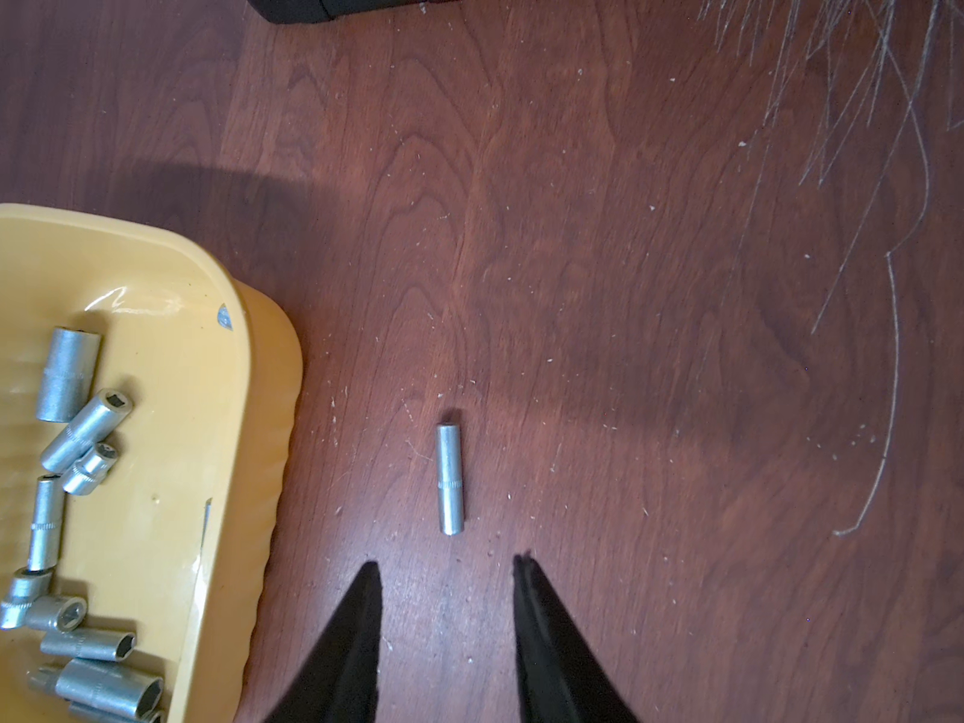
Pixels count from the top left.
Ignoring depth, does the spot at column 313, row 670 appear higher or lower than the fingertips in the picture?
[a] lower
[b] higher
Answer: a
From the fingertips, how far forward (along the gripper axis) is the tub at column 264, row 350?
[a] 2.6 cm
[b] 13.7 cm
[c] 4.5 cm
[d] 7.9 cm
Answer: d
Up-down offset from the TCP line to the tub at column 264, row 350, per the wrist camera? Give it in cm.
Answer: Up 2.0 cm
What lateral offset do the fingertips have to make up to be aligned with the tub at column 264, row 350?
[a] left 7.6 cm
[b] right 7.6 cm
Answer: a
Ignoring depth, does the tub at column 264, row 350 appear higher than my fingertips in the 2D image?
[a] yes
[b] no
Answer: a
